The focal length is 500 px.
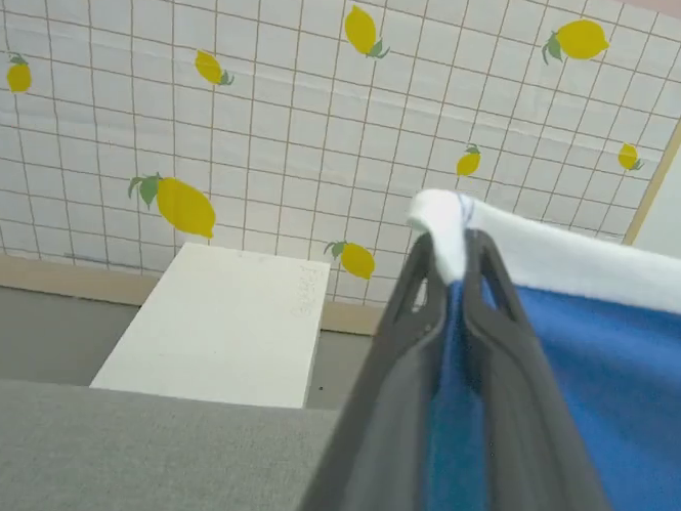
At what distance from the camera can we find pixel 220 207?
2.501ft

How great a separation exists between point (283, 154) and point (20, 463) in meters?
0.499

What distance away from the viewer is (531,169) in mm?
684

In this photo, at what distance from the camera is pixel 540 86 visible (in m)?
0.618

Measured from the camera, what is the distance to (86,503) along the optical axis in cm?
26.1

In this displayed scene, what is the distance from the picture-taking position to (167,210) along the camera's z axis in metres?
0.773

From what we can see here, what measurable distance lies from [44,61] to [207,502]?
612 mm

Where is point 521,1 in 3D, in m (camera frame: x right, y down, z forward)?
(0.220, -0.315, 0.564)

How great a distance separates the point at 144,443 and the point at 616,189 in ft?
2.226

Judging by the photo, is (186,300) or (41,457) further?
(186,300)

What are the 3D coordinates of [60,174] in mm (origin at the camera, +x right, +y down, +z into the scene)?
(-381, -115, 753)

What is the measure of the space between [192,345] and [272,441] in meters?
0.365

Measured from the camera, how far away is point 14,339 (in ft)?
2.628

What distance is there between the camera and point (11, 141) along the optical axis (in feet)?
2.391

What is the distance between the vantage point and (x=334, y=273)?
0.814m

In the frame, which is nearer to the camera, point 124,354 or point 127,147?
point 124,354

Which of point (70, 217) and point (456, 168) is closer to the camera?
point (456, 168)
